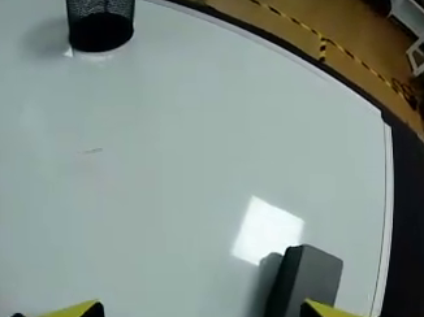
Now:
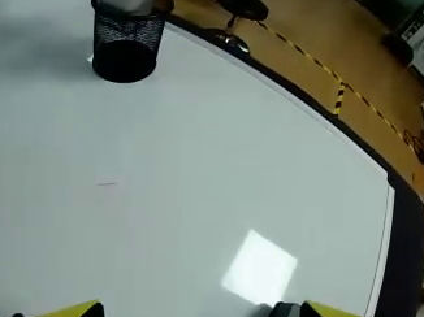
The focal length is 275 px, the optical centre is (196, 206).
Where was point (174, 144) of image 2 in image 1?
[161, 106]
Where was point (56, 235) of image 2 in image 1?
[53, 214]
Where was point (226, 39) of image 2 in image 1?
[200, 3]
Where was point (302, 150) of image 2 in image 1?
[291, 98]
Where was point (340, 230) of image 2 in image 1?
[340, 174]
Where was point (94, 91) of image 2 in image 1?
[72, 69]
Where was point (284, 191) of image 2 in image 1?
[278, 140]
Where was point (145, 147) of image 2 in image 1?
[131, 113]
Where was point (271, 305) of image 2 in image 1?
[281, 253]
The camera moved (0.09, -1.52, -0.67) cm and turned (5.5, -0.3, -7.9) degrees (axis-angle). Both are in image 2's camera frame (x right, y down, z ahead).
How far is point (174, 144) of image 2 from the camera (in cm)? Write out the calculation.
Same point in image 1: (161, 106)
Lens distortion: too large to triangulate
Depth ≈ 28.1 cm
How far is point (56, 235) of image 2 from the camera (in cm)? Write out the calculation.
Same point in image 1: (53, 214)
Lens distortion: too large to triangulate
Depth ≈ 21.7 cm
